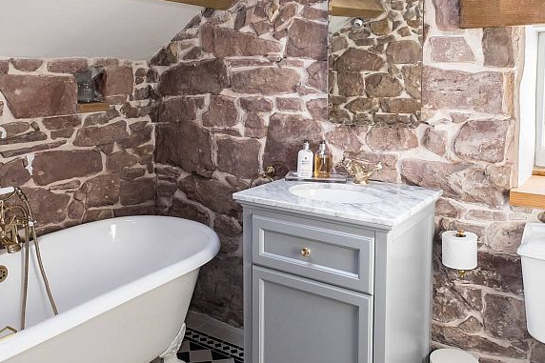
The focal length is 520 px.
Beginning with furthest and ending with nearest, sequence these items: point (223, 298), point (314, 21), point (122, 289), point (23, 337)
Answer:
point (223, 298) > point (314, 21) > point (122, 289) > point (23, 337)

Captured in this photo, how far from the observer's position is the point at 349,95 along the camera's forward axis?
7.69 ft

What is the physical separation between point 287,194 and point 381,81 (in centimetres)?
66

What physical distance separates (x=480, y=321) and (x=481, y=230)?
0.38 m

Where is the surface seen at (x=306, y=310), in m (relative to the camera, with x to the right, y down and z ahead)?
(0.13, 0.47, 2.01)

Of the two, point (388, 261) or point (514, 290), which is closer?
point (388, 261)

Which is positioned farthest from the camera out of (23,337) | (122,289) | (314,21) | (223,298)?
(223,298)

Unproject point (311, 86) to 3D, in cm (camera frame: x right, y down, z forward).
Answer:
(19, -47, 248)

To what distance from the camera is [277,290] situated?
6.81ft

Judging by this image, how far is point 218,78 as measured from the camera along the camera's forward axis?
2.79 meters

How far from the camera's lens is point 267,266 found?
208 cm

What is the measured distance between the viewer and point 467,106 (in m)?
2.06

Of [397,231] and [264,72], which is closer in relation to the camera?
[397,231]

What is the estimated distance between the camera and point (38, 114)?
2.58 metres

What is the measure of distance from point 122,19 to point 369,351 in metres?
1.88

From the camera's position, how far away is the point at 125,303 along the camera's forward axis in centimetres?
203

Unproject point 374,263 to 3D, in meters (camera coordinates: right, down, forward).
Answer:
(0.35, 0.27, 1.80)

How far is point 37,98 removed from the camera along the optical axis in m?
2.56

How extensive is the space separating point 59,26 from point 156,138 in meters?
1.00

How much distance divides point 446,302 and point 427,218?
405 mm

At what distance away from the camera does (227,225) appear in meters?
2.94

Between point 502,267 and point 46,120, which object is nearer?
point 502,267

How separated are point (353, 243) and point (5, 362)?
1.18 m
